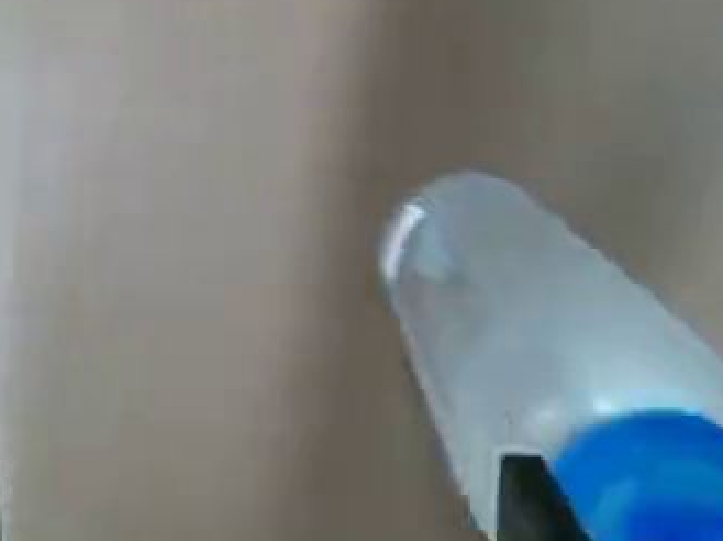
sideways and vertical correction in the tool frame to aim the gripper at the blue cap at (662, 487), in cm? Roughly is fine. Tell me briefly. Shift 9 cm to the right and 2 cm down.
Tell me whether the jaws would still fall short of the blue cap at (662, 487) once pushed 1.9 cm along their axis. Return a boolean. true
